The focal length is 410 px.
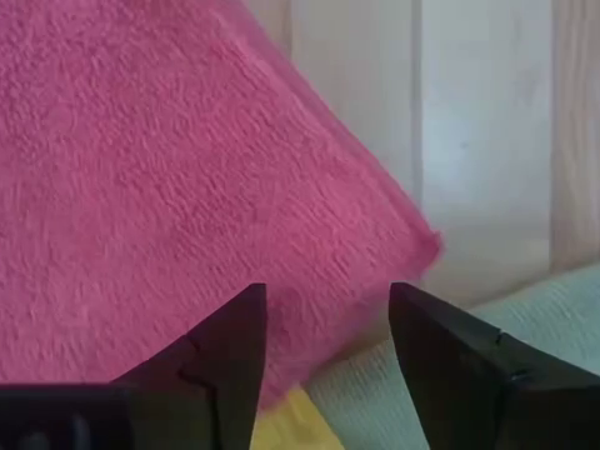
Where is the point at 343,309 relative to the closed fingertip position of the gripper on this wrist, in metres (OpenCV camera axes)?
(0.006, 0.008, 0.020)

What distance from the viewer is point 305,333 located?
129mm

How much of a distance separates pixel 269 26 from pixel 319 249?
0.248ft

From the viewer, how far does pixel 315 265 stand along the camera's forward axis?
129mm

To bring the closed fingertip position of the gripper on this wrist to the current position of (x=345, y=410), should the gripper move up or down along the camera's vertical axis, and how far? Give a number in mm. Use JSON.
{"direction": "down", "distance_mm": 40}

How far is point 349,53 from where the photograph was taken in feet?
0.441

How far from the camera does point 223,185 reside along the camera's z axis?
0.129m

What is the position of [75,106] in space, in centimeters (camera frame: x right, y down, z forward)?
(-7.2, -3.8, 12.8)

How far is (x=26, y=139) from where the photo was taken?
128mm

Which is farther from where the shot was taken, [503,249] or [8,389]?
[503,249]

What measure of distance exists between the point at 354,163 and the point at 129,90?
76mm

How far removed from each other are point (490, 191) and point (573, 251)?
34mm

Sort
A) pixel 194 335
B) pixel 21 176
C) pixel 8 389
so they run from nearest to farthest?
pixel 8 389 → pixel 194 335 → pixel 21 176

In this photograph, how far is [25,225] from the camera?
0.423ft

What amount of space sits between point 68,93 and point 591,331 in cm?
17.6

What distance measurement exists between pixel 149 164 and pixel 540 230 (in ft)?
0.429

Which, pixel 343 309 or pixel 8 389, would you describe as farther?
pixel 343 309

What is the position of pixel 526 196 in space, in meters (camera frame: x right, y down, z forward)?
(0.076, -0.009, 0.136)

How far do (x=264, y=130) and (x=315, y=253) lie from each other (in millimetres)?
42

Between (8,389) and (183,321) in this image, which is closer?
(8,389)

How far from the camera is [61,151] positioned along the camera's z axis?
12.8 cm

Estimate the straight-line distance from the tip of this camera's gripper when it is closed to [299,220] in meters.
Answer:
0.029

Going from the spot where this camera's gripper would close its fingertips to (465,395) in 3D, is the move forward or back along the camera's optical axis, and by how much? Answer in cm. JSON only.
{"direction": "back", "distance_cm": 3.9}

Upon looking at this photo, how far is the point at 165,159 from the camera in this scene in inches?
5.04

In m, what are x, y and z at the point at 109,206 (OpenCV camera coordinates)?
(-0.062, -0.006, 0.129)

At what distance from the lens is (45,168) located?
12.8 cm

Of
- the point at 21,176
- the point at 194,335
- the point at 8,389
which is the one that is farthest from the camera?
the point at 21,176
